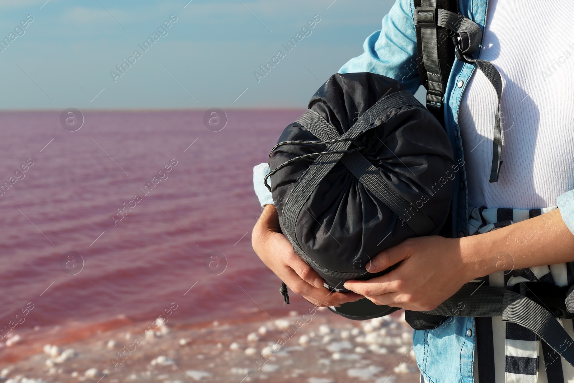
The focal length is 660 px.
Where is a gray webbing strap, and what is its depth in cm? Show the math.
Pixel: (326, 166)
Opposite edges: (286, 235), (401, 90)
Size in the image = sqrt((401 - 286)**2 + (235 - 90)**2) = 185 px
Real size ~ 20.4 cm
Distance = focal length * real size / size in the image = 660 * 20.4 / 185 = 72.8 cm
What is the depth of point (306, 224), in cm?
71.7
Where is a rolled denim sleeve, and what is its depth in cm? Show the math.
Pixel: (261, 184)
Opposite edges: (259, 163), (264, 205)
Size in the image = sqrt((264 - 259)**2 + (205 - 163)**2) = 42 px
Real size ~ 5.9 cm
Distance = focal length * real size / size in the image = 660 * 5.9 / 42 = 92.7 cm
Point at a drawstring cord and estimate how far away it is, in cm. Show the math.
Pixel: (306, 156)
Opposite edges: (263, 179), (364, 147)
Size in the image = sqrt((364 - 263)**2 + (179 - 147)**2) = 106 px
Real size ~ 11.9 cm
Distance = focal length * real size / size in the image = 660 * 11.9 / 106 = 74.1 cm
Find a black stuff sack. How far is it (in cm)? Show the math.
Pixel: (360, 178)
Opposite edges: (332, 309), (384, 76)
Size in the image = sqrt((384 - 332)**2 + (309 - 76)**2) = 239 px
Real size ~ 26.1 cm
Distance = focal length * real size / size in the image = 660 * 26.1 / 239 = 72.1 cm
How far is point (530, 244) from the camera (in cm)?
68.5
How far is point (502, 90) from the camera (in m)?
0.73
